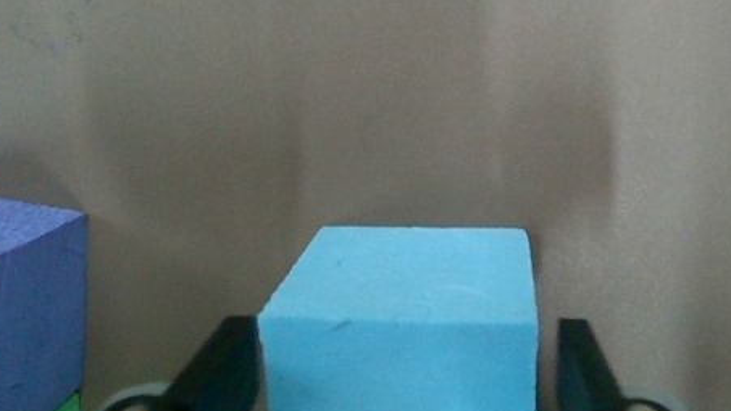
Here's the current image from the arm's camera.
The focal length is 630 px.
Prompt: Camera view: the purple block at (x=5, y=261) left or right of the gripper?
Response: Left.

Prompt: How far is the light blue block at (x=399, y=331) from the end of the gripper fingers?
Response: 4.2 centimetres.

